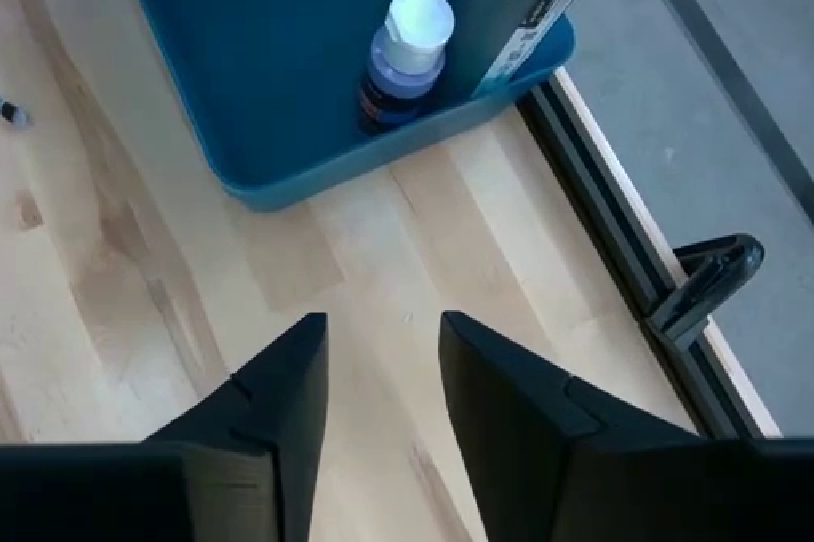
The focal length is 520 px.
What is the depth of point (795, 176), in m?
1.291
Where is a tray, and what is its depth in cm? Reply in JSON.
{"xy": [264, 29], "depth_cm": 30.8}
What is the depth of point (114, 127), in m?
0.287
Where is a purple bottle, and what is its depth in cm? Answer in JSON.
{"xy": [407, 47], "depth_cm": 20.6}
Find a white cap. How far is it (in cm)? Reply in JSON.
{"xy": [421, 19], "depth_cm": 20.4}
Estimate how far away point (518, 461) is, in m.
0.069
